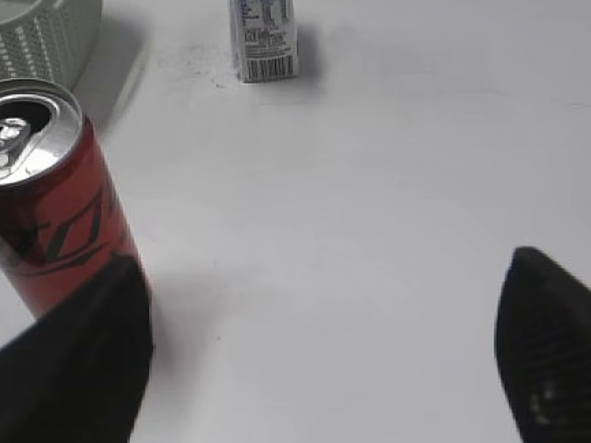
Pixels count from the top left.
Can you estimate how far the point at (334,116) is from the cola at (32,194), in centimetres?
24.0 centimetres.

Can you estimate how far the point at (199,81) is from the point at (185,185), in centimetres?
9.9 centimetres.

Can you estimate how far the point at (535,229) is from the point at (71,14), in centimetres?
31.9 centimetres.

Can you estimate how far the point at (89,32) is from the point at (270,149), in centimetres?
16.0 centimetres.

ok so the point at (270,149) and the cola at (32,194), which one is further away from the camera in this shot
The point at (270,149).

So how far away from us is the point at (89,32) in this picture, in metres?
0.480 metres.

